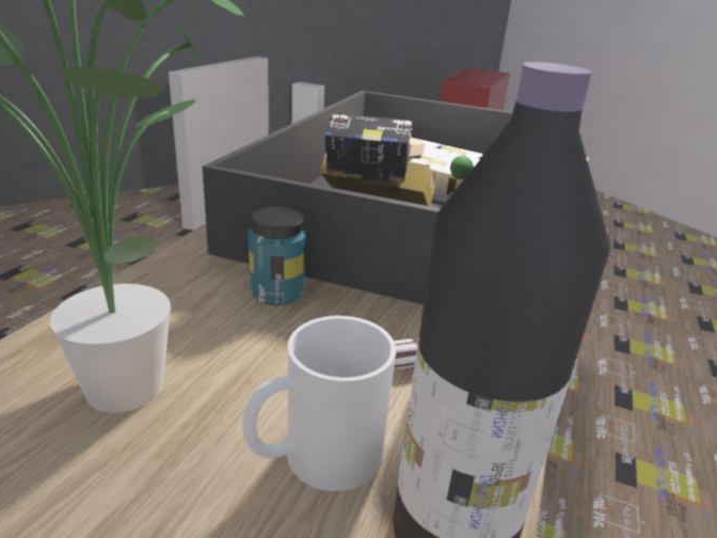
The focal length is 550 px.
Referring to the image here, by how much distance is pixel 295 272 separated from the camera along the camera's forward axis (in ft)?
2.02

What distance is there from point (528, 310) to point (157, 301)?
0.34 m

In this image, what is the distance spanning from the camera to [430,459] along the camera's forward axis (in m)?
0.32

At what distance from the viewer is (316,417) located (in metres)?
0.38

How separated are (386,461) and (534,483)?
143 mm

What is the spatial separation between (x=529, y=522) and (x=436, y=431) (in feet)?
0.50

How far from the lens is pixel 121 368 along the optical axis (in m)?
0.44

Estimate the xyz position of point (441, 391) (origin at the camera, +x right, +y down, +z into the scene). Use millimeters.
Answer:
(45, 66, 296)

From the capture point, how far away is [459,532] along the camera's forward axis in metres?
0.33

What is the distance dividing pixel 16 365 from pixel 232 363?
193 millimetres

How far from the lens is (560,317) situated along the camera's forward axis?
25.8 cm

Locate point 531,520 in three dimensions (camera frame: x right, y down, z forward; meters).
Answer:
(0.127, 0.183, 0.400)

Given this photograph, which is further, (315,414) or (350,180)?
(350,180)

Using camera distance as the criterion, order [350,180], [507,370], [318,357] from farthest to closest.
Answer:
[350,180], [318,357], [507,370]

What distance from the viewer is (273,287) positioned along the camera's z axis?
614 mm

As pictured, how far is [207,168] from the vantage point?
0.67 meters

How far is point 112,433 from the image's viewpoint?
449mm

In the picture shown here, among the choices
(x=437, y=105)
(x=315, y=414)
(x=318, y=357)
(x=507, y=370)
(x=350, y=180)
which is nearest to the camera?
(x=507, y=370)

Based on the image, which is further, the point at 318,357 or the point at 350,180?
the point at 350,180

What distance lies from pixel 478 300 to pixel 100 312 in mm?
332

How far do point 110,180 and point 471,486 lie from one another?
33.9cm

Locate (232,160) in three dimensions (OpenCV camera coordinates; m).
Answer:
(-0.164, -0.141, 0.719)

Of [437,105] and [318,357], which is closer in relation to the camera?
[318,357]
